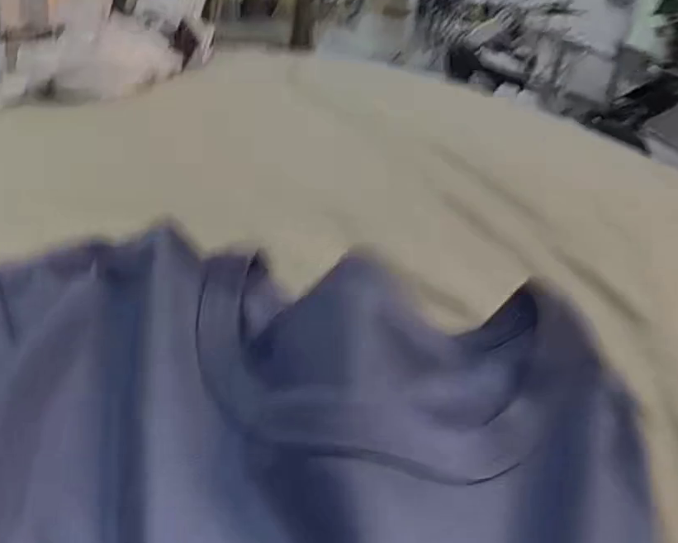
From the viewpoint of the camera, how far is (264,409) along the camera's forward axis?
161 mm

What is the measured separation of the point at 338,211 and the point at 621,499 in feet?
0.762

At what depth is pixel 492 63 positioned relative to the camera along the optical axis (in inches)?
141.22

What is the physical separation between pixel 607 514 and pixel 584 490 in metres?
0.015

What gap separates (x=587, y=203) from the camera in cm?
45.2

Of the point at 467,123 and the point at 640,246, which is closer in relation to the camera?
the point at 640,246

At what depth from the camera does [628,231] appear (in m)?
0.422

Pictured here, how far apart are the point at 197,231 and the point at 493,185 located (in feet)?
0.895

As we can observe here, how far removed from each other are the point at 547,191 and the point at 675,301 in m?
0.165

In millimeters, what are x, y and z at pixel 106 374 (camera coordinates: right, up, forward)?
(-90, -37, 164)

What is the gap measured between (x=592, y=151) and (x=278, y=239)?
2.123ft

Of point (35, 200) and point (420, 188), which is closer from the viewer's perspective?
point (35, 200)

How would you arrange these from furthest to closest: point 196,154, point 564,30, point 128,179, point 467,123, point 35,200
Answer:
point 564,30 > point 467,123 > point 196,154 > point 128,179 > point 35,200

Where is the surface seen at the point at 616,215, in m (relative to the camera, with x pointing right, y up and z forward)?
(0.292, 0.076, 0.452)

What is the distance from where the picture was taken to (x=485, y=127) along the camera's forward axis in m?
0.610

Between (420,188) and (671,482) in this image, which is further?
(420,188)

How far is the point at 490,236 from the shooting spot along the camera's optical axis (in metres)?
0.324

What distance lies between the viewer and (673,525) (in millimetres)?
154

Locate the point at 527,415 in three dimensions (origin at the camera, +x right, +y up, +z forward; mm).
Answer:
(82, -57, 185)

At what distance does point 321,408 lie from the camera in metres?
0.156

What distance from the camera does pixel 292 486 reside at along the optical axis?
14.0cm

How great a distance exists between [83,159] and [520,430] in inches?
14.37

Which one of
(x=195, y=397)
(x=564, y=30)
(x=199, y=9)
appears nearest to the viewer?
(x=195, y=397)
